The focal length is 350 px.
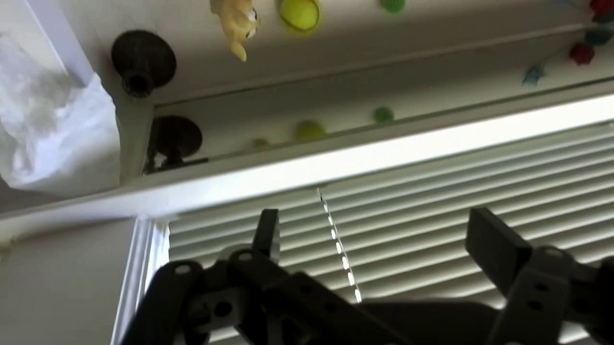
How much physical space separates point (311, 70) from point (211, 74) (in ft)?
0.58

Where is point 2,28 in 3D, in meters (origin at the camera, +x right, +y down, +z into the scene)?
(-0.282, -0.135, 0.323)

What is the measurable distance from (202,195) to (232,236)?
64 millimetres

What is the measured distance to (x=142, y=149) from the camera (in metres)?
0.50

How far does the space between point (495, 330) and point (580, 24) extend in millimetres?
876

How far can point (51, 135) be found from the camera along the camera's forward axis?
0.37 meters

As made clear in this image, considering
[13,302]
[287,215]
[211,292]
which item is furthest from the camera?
[287,215]

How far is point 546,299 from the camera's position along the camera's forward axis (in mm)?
88

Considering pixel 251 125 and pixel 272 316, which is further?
pixel 251 125

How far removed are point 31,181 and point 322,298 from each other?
448mm

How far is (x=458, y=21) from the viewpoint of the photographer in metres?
0.64

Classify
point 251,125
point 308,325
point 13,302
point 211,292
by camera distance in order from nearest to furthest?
point 308,325
point 211,292
point 13,302
point 251,125

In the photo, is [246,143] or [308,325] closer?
[308,325]

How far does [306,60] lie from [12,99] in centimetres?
42.1

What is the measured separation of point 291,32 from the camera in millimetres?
587

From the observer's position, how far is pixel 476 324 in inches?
3.46

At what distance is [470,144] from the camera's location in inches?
17.81

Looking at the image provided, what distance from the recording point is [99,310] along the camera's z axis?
32.8 cm

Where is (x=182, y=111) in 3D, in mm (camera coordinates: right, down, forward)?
(-229, -114, 633)

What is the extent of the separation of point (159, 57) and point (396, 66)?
16.55 inches

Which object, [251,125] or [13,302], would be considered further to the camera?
[251,125]

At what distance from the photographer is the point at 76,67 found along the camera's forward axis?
1.241 ft

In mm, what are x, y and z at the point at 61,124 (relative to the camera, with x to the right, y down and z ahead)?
(-262, -54, 372)
